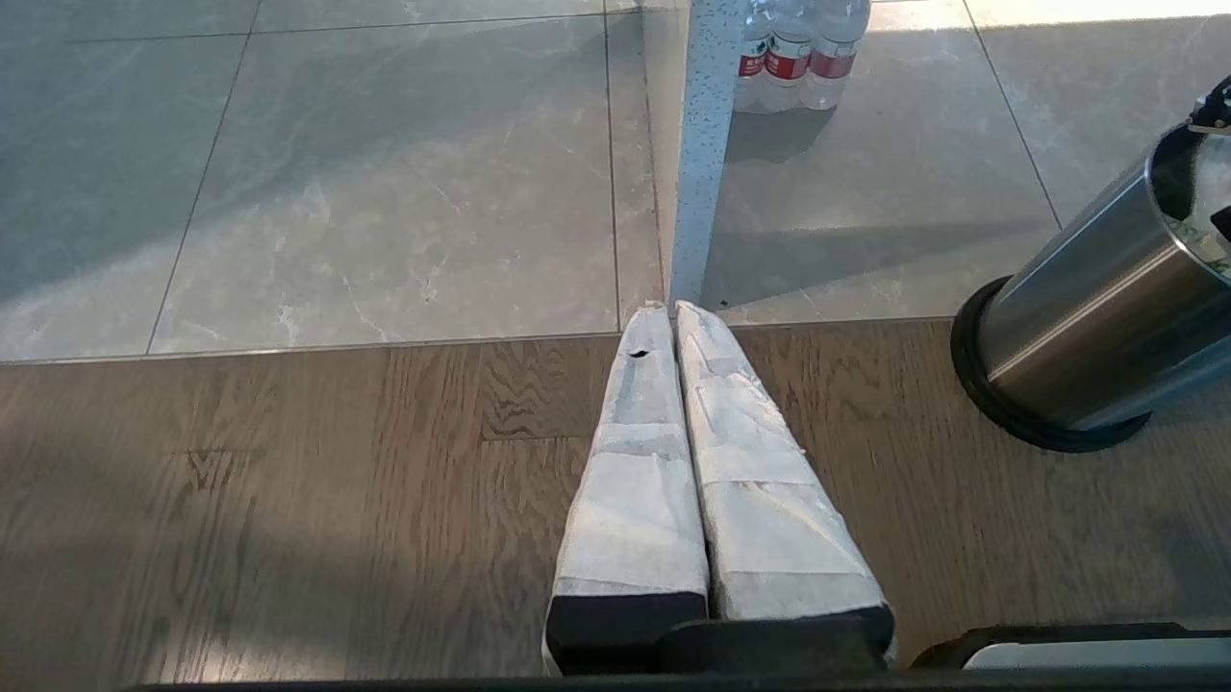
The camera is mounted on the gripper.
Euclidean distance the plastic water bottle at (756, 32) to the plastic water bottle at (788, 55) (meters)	0.059
